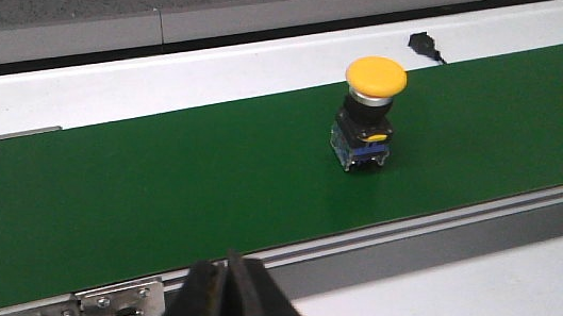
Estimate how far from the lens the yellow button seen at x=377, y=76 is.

32.0 cm

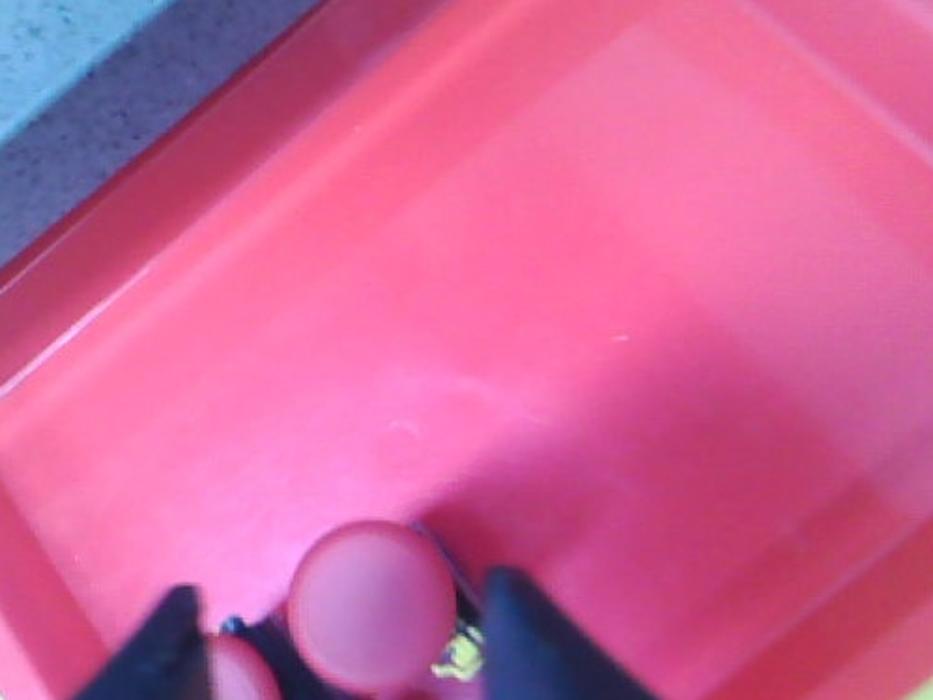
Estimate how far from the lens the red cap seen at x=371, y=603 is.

20.3 cm

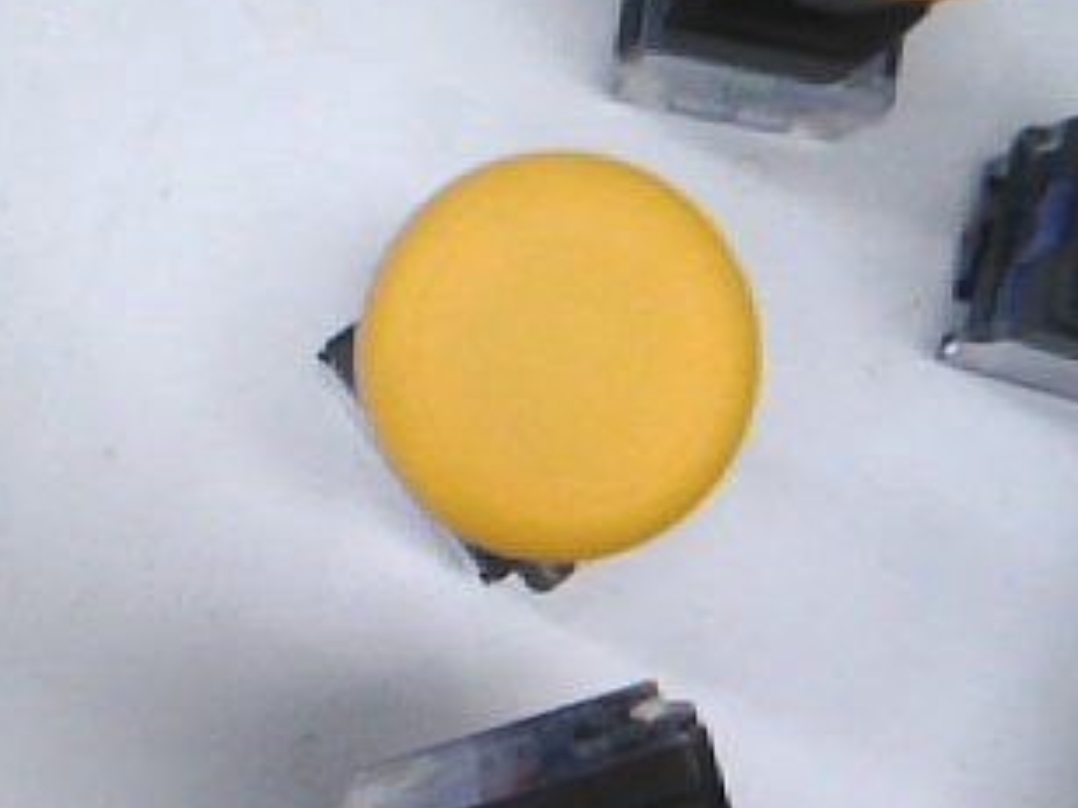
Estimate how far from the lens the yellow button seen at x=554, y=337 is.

16.0 cm

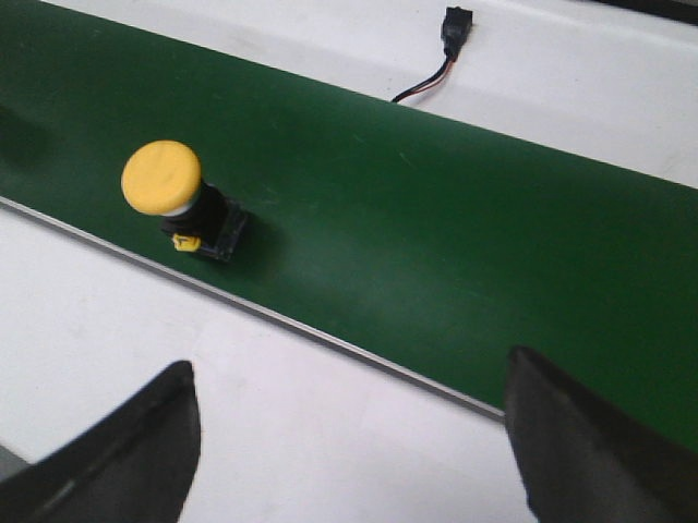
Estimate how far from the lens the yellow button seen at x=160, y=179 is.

25.4 cm

